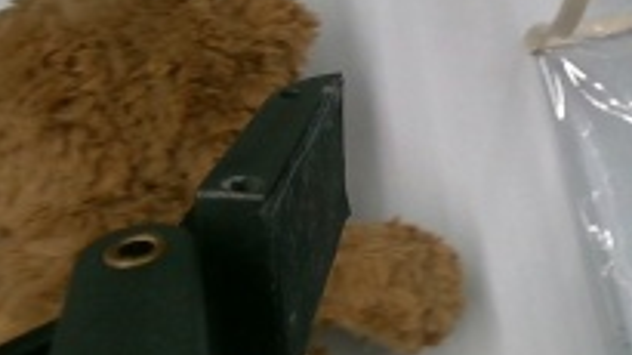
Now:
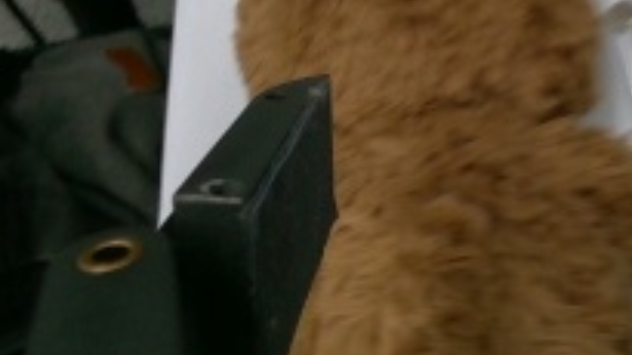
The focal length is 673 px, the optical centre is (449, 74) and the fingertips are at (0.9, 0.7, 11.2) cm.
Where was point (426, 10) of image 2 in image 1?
[76, 116]
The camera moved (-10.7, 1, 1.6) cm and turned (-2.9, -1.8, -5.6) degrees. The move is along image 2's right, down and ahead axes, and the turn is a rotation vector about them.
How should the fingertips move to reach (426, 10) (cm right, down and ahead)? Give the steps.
Same point in image 1: (76, 116)
Lens distortion: small
With the camera's turn undone = (76, 116) rotated by (2.9, 1.8, 5.6) degrees = (103, 47)
Parallax in x = 103 - 426 = -323 px
Pixels from centre = 103 - 449 = -346 px
Depth = (focal length * move right - pixels from centre * move ahead) / parallax = (673 * (-10.7) - (-346) * 1.6) / (-323) = (-7201.1 - (-553.6)) / (-323) = -6647.5 / (-323) = 20.6 cm
Right of the camera = (x - centre x) * depth / focal length = (426 - 449) * 20.6 / 673 = -0.7 cm
Down from the camera = (y - centre y) * depth / focal length = (10 - 74) * 20.6 / 673 = -2.0 cm
From the fingertips = (right, down, depth) - fingertips = (-0.7, -2.0, 20.6) - (0.9, 0.7, 11.2) = (-1.6, -2.7, 9.4) cm
Would closing now pinch that exact spot? no
